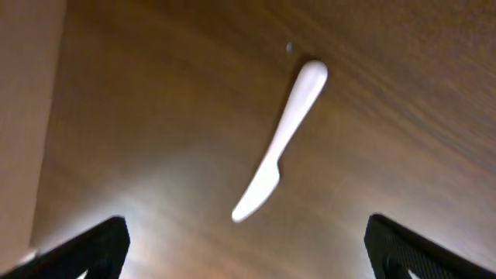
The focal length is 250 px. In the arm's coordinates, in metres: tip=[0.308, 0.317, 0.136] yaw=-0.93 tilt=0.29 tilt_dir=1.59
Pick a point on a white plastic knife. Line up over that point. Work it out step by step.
White plastic knife: pixel (280, 139)
Spot straight below the gripper: (285, 134)
Offset right in the image ≈ -0.003 m
Offset up in the image ≈ -0.006 m
Image right, in the arm's axes = (cos(yaw), sin(yaw)) = (cos(-0.93), sin(-0.93)) = (0.598, -0.802)
Image up, in the arm's axes = (-sin(yaw), cos(yaw)) = (0.802, 0.598)
Move = offset right × image right + offset up × image up = -0.003 × (0.598, -0.802) + (-0.006) × (0.802, 0.598) = (-0.007, -0.001) m
Target = tip + move = (0.308, 0.317) + (-0.007, -0.001) = (0.301, 0.316) m
Distance to move = √((-0.007)² + (-0.001)²) = 0.007 m
Lined up already (within 0.02 m)? 0.007 < 0.02, so yes
